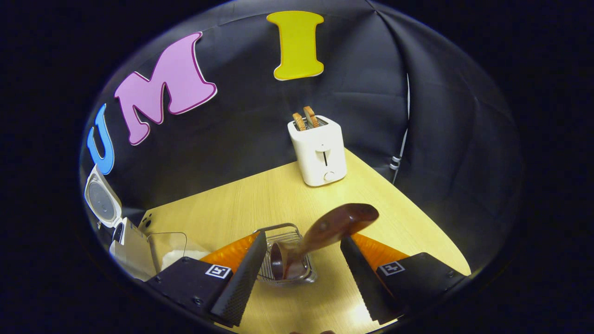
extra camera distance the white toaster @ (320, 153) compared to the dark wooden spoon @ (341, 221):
23.1 centimeters
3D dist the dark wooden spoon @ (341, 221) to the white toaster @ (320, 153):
24.7 centimeters
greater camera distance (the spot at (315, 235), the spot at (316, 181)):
the spot at (316, 181)
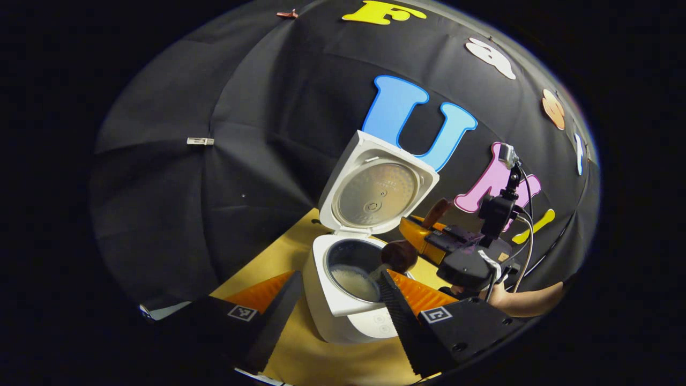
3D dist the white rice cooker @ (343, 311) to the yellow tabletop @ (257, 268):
27.2 centimeters
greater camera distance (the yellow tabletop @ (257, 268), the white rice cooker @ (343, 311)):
the yellow tabletop
